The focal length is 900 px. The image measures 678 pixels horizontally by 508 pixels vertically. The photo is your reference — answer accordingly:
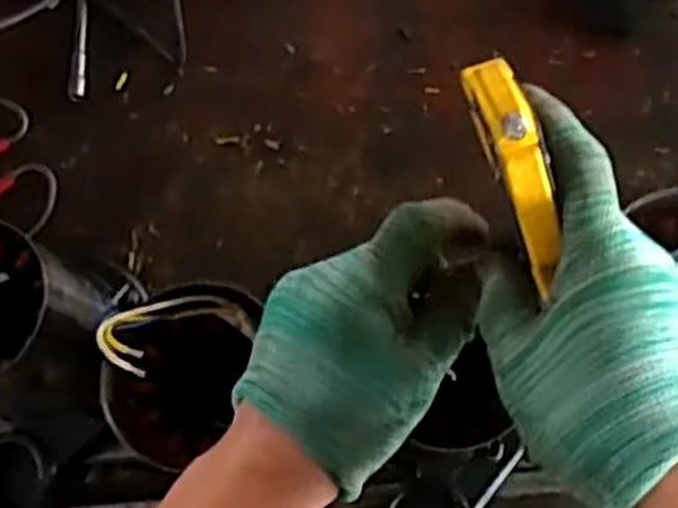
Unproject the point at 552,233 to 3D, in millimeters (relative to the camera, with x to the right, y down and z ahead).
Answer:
(84, -8, 348)

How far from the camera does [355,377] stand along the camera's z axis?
1.261 feet

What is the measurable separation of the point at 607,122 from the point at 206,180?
303mm

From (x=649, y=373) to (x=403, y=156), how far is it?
370 mm

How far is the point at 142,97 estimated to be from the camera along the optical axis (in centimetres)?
68.9

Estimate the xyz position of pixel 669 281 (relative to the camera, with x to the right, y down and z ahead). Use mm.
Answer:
(128, 10, 343)

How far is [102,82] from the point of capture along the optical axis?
2.266 ft

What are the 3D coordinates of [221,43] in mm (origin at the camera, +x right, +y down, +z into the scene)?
(-89, -163, 691)

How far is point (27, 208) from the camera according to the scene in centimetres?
66.7

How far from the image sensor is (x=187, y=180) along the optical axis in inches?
26.44

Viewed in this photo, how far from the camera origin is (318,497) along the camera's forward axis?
402 millimetres

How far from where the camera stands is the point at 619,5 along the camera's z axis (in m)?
0.66

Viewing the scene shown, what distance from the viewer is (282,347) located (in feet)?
1.31

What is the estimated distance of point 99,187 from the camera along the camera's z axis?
67.5cm

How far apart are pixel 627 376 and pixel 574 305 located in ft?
0.10

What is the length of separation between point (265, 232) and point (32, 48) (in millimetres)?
230

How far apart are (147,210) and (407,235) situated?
0.32m
